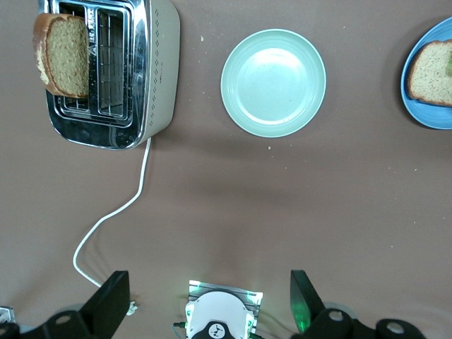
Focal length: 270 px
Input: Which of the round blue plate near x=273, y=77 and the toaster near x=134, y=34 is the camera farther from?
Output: round blue plate
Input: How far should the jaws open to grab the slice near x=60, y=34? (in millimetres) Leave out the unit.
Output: 71
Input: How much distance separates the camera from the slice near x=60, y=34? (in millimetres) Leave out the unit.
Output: 345
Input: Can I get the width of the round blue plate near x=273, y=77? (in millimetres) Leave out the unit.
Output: 197
